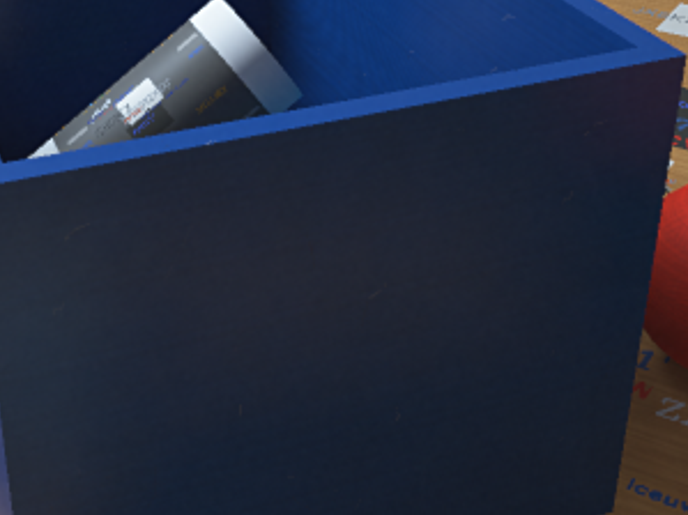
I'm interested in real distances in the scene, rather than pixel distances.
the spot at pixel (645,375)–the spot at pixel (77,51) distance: 29.2 cm
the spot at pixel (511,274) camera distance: 39.0 cm
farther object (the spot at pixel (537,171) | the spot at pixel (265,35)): the spot at pixel (265,35)
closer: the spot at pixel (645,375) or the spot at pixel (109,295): the spot at pixel (109,295)
